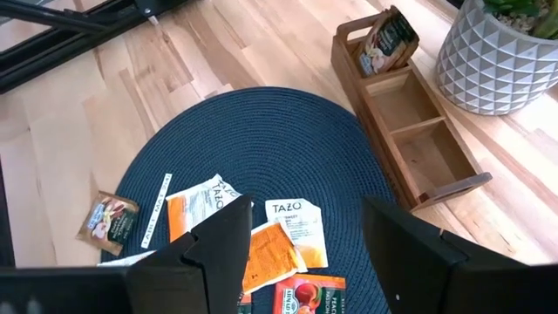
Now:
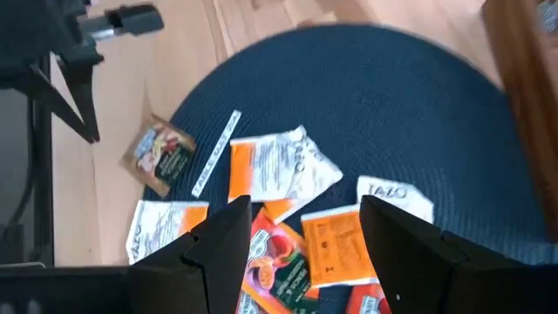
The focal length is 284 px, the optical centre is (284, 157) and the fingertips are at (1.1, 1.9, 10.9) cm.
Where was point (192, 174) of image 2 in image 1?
[139, 231]
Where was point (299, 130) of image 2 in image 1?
[216, 177]
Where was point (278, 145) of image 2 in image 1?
[202, 192]
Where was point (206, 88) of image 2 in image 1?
[140, 162]
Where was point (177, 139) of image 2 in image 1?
[123, 206]
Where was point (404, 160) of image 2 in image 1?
[297, 181]
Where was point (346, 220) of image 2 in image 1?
[261, 235]
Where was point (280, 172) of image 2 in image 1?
[206, 212]
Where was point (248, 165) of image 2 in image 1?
[181, 212]
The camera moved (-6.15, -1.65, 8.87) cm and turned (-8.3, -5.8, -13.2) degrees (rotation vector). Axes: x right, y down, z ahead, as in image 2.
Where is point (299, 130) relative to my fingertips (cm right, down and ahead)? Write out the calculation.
In image 1: (216, 177)
Lens distortion: small
Corrected for the turn = (216, 177) rotated by (8.3, 5.8, 13.2) degrees = (247, 124)
Shift in x = 247 - 299 = -52 px
Pixels from centre = 247 - 284 = -37 px
Depth = (focal length · move right - pixels from centre · move ahead) / shift = (284 · (-6.15) - (-37) · 8.87) / (-52) = (-1746.6 - (-328.19)) / (-52) = -1418.41 / (-52) = 27.3 cm
Right of the camera = (x - centre x) · depth / focal length = (299 - 284) · 27.3 / 284 = 1.4 cm
Down from the camera = (y - centre y) · depth / focal length = (130 - 157) · 27.3 / 284 = -2.6 cm
From the fingertips = (right, down, depth) - fingertips = (1.4, -2.6, 27.3) - (1.1, 1.9, 10.9) = (0.3, -4.5, 16.4) cm
Is that point where the fingertips would close? no
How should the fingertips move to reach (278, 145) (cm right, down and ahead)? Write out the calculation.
In image 1: (202, 192)
Lens distortion: small
Corrected for the turn = (202, 192) rotated by (8.3, 5.8, 13.2) degrees = (231, 135)
Shift in x = 231 - 278 = -47 px
Pixels from centre = 231 - 284 = -53 px
Depth = (focal length · move right - pixels from centre · move ahead) / shift = (284 · (-6.15) - (-53) · 8.87) / (-47) = (-1746.6 - (-470.11)) / (-47) = -1276.49 / (-47) = 27.2 cm
Right of the camera = (x - centre x) · depth / focal length = (278 - 284) · 27.2 / 284 = -0.6 cm
Down from the camera = (y - centre y) · depth / focal length = (145 - 157) · 27.2 / 284 = -1.1 cm
From the fingertips = (right, down, depth) - fingertips = (-0.6, -1.1, 27.2) - (1.1, 1.9, 10.9) = (-1.7, -3.0, 16.3) cm
Is that point where the fingertips would close? no
